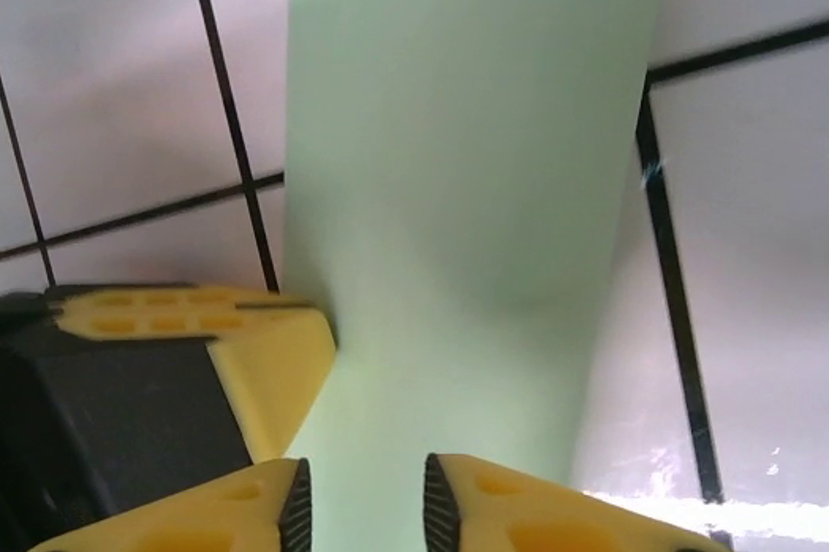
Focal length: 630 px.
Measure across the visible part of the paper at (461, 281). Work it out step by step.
Actual size ≈ 8.2 cm
Opposite edges: (286, 278), (608, 284)
Size in pixels = sqrt((608 - 286)^2 + (284 - 278)^2) = 322 px
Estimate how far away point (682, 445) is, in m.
0.13
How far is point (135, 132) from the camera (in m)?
0.19
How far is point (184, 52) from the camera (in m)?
0.18
